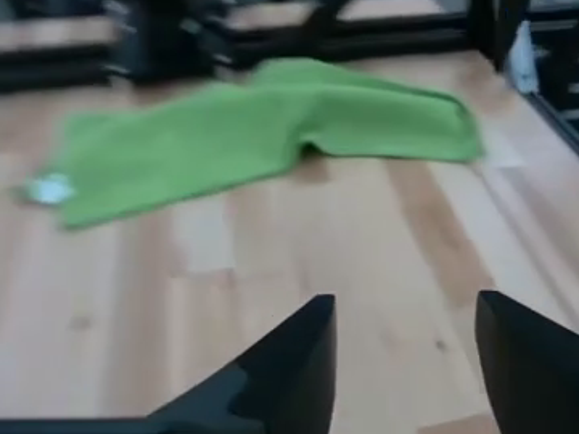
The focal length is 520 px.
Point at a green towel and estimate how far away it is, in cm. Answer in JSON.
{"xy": [219, 139], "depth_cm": 46.1}
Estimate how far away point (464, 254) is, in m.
0.39
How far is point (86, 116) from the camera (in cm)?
48.2
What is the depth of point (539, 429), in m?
0.08
